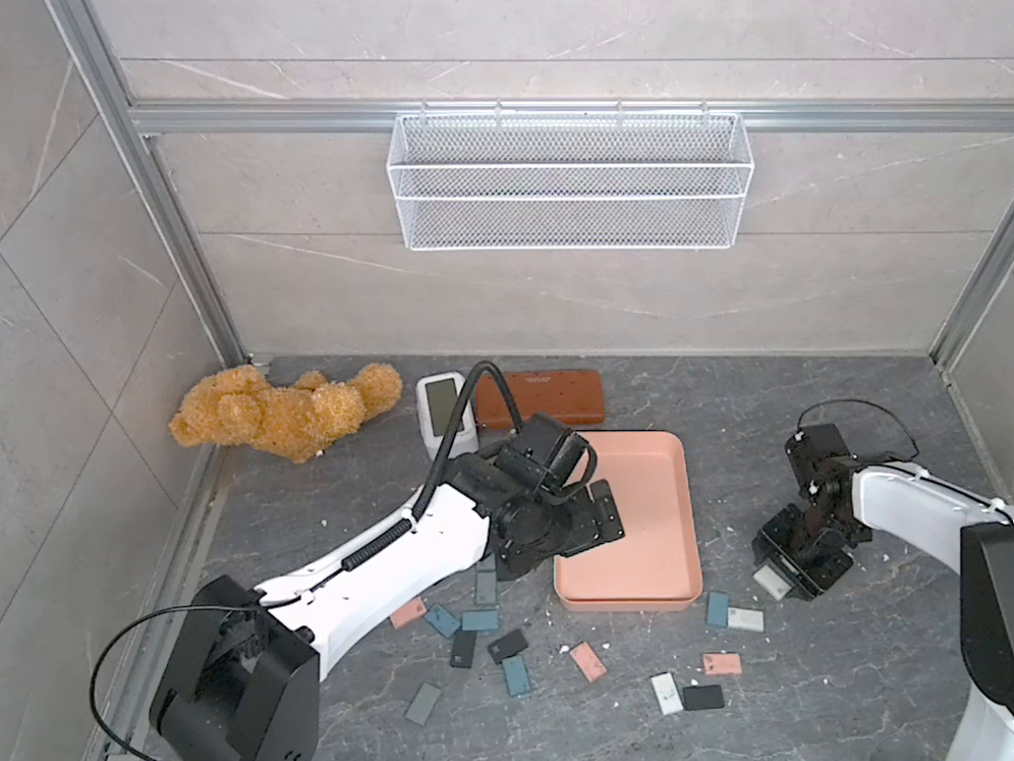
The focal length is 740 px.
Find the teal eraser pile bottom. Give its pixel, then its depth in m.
(517, 677), 0.889 m
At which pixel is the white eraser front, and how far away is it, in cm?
(664, 687), 88.1 cm
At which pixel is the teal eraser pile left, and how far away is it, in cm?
(439, 618), 93.3 cm
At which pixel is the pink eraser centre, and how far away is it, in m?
(588, 662), 0.899 m
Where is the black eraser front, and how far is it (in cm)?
(694, 696), 88.7 cm
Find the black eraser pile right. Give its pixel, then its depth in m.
(508, 645), 0.921 m
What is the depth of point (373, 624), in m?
0.528
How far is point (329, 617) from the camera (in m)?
0.475
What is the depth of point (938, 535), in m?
0.608
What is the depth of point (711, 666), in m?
0.896
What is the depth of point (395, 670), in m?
0.903
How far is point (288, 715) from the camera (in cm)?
44.7
